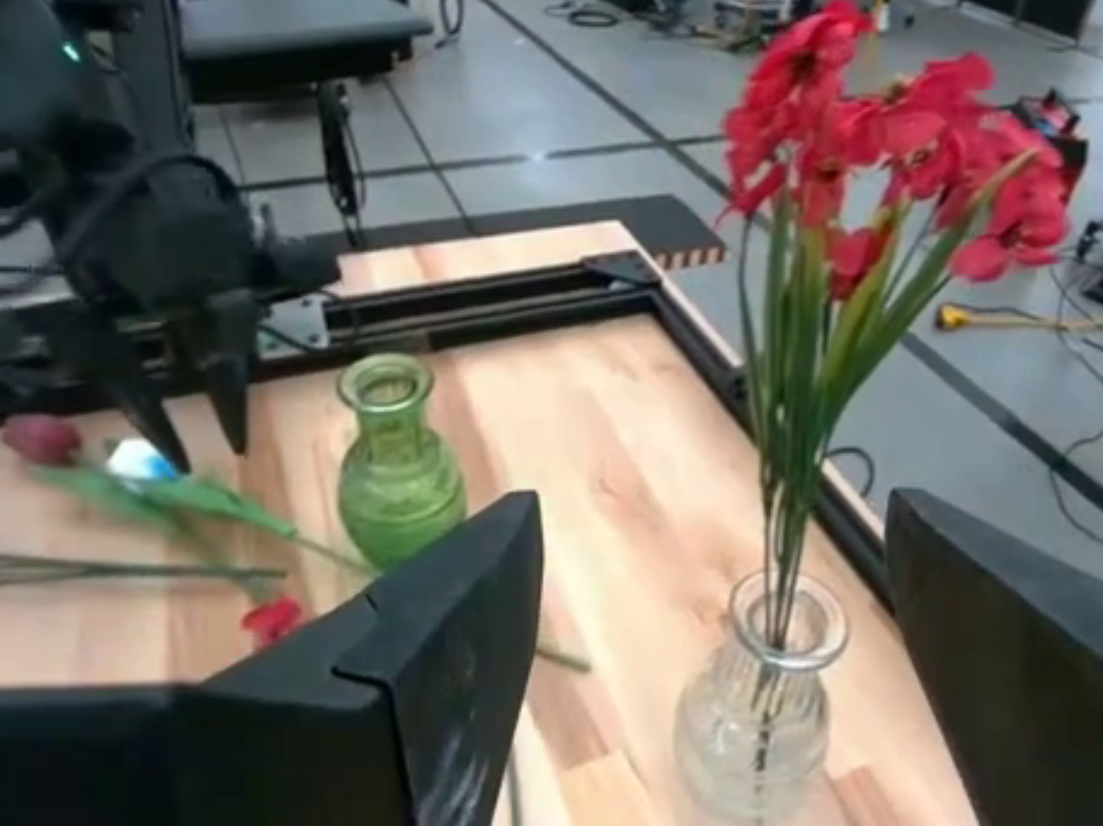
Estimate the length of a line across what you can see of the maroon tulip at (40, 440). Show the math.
Physical size ≈ 4.8 cm
Opposite edges: (3, 440), (81, 440)
Apparent size = 81 - 3 = 78 px
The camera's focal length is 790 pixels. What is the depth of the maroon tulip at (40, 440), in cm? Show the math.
Distance = focal length * physical size / apparent size = 790 * 4.8 / 78 = 48.6 cm
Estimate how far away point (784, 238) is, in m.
0.27
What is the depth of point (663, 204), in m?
3.04
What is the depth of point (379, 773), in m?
0.06
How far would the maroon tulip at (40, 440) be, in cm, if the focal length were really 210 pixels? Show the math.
Distance = focal length * physical size / apparent size = 210 * 4.8 / 78 = 12.9 cm
